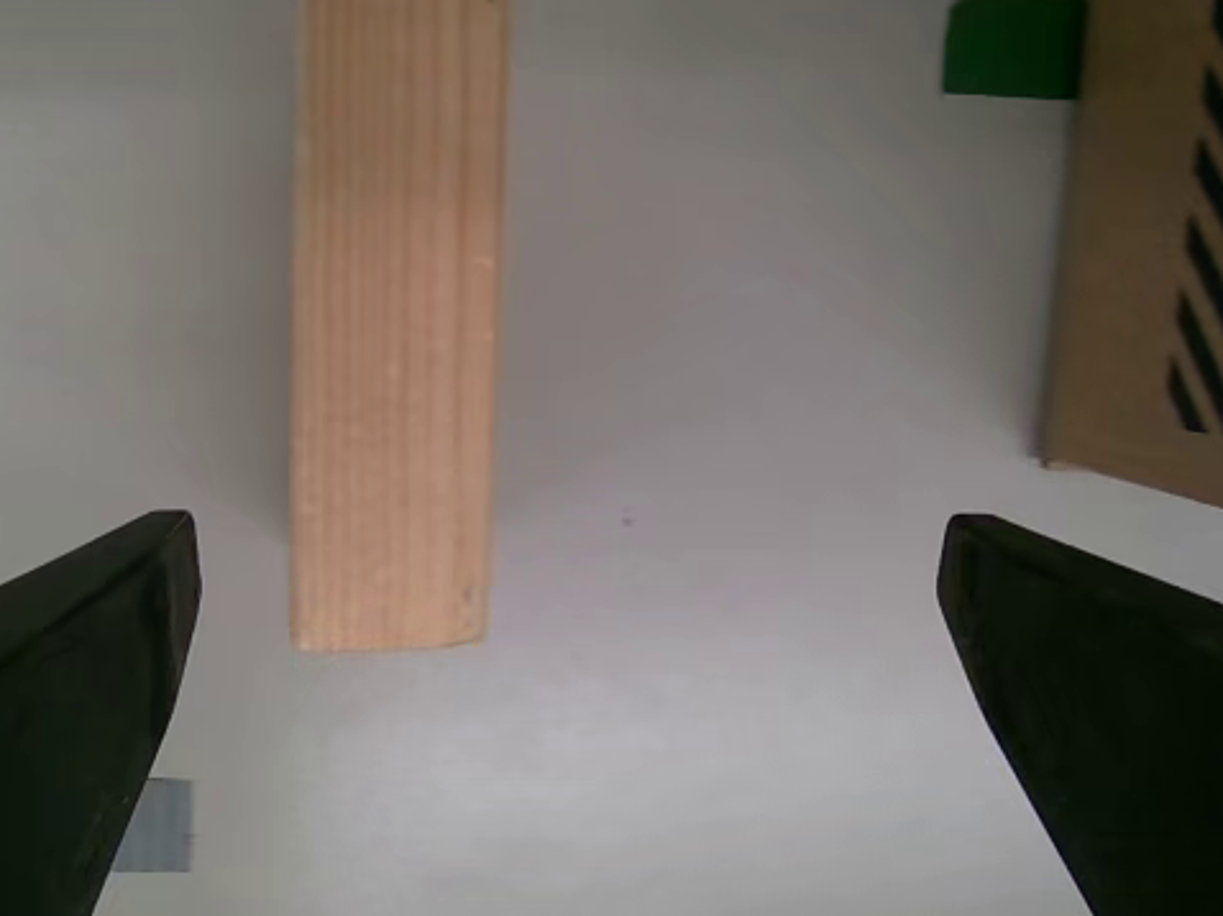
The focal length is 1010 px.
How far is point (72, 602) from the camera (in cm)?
8.2
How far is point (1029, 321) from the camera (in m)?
0.257
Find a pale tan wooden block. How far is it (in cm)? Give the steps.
Position in the image: (405, 62)
Endpoints: (295, 291), (497, 298)
Span in the image = √((497 - 295)² + (298 - 291)²) = 202 px
Real span ≈ 3.5 cm
Depth = focal length · real span / span in the image = 1010 · 3.5 / 202 = 17.5 cm
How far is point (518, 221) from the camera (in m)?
0.237
